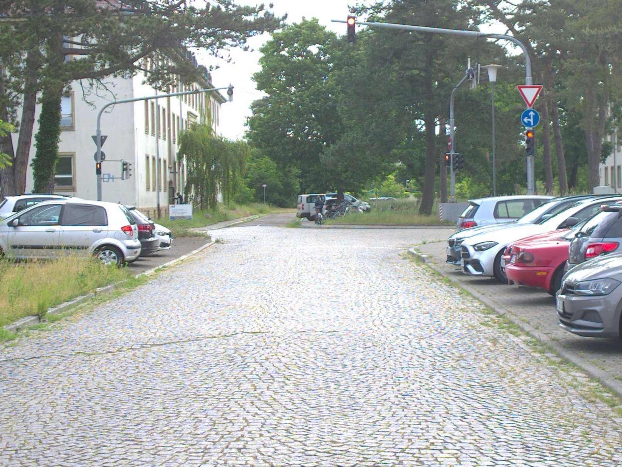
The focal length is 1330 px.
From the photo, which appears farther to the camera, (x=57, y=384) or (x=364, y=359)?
(x=364, y=359)

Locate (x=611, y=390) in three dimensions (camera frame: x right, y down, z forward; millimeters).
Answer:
(2455, 1275, 10895)

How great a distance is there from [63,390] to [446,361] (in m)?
3.67

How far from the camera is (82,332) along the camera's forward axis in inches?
610

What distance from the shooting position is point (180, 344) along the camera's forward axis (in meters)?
13.8

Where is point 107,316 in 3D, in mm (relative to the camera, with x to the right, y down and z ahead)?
(-2705, 1092, 17684)

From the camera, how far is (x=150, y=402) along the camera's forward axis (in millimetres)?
9978

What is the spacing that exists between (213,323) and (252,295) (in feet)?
13.5

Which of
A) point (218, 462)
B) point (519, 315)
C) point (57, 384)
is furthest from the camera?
point (519, 315)

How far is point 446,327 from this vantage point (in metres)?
15.8

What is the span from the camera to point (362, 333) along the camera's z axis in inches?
578

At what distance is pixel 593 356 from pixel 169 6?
38.6 metres

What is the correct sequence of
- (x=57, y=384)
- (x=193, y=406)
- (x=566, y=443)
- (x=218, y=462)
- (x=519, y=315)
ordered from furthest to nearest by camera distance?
(x=519, y=315) → (x=57, y=384) → (x=193, y=406) → (x=566, y=443) → (x=218, y=462)

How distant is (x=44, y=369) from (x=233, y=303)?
6.77m

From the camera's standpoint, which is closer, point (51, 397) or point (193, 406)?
point (193, 406)

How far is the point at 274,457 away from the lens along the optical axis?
7701 millimetres

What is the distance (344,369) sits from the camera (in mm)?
11521

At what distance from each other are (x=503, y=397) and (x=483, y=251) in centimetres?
1305

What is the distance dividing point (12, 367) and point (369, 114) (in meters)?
61.5

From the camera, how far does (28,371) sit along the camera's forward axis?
12.0 m

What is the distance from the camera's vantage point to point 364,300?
62.7 ft

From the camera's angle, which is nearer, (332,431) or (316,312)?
(332,431)

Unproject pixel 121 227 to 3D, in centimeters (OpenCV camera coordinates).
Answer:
(-392, -12, 2757)
